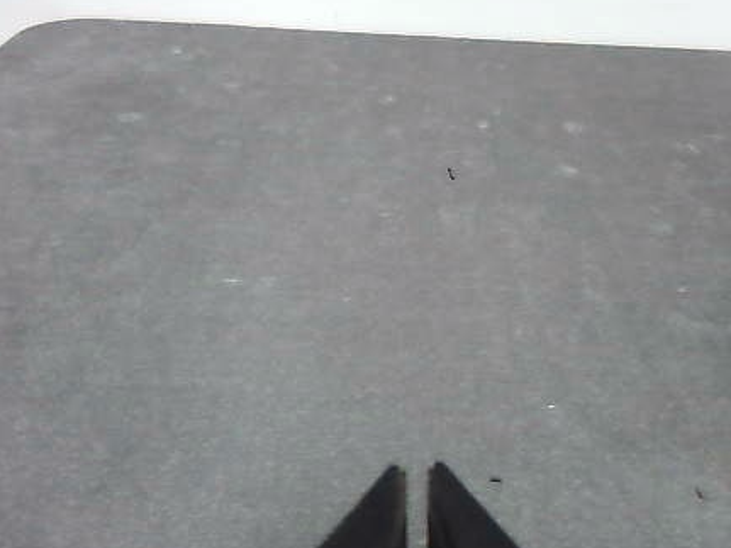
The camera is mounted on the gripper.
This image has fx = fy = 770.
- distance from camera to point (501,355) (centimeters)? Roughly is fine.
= 33
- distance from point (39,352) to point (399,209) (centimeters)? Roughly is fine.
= 20
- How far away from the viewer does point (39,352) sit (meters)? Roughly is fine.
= 0.32
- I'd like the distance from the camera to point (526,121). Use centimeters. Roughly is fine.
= 55
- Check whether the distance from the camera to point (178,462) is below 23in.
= Yes
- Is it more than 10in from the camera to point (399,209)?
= Yes
